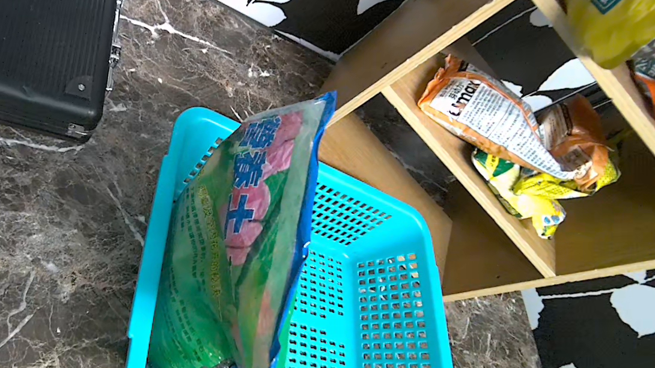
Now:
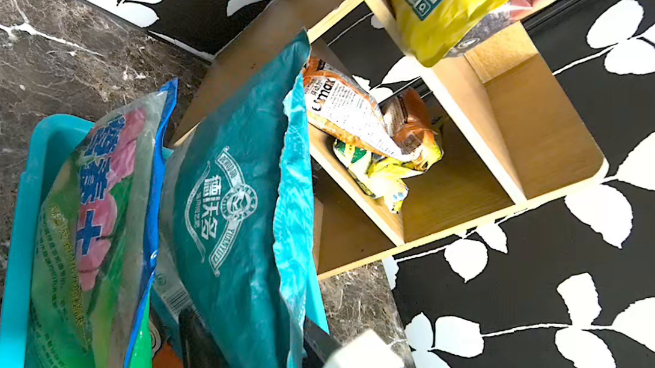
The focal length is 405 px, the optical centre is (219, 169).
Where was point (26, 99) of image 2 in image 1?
[163, 91]
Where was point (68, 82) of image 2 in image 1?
[198, 77]
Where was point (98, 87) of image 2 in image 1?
[224, 83]
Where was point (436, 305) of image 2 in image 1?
[593, 358]
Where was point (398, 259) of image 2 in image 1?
[544, 296]
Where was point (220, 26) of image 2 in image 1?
[349, 25]
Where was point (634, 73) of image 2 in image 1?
out of view
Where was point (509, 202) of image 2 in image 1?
out of view
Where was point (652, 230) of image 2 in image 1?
out of view
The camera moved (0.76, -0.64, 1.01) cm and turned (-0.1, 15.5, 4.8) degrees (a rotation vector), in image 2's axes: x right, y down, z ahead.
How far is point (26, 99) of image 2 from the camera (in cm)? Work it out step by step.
Same point in image 1: (163, 91)
Lens distortion: small
Corrected for the turn = (163, 91) rotated by (0.1, -15.5, -4.8) degrees = (37, 94)
Parallax in x = 37 - 26 = 11 px
Pixels from centre = 37 - 219 = -182 px
Depth = (focal length * move right - pixels from centre * move ahead) / parallax = (405 * 0.76 - (-182) * 1.01) / 11 = (307.8 - (-183.82)) / 11 = 491.62 / 11 = 44.7 cm
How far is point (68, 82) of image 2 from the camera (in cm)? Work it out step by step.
Same point in image 1: (198, 77)
Lens distortion: small
Corrected for the turn = (198, 77) rotated by (0.1, -15.5, -4.8) degrees = (75, 78)
Parallax in x = 75 - 68 = 7 px, too small to triangulate
Depth: about 49.8 cm
